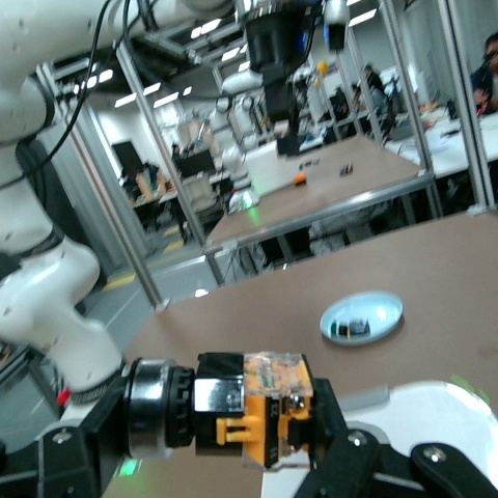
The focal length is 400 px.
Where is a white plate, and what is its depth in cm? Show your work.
Position in the image: (379, 308)
Opposite edges: (321, 328), (402, 308)
Apparent size = √((402 − 321)² + (328 − 308)²) = 83 px
Physical size ≈ 18.3 cm
Depth = focal length × physical size ÷ apparent size = 400 × 18.3 ÷ 83 = 88.2 cm
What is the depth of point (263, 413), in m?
0.13
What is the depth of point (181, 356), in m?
1.09
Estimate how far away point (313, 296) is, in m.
1.13
